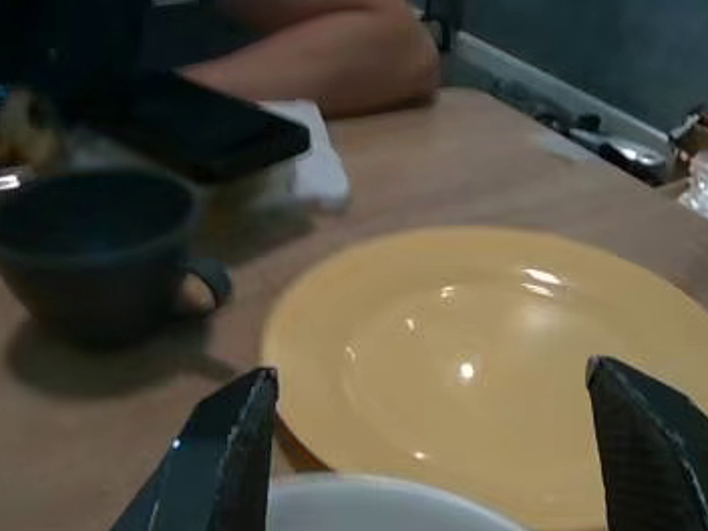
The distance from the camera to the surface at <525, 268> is 42.1 cm.
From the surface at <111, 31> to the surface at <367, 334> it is 36.3 cm.
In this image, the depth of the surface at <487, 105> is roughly 67.5 cm.
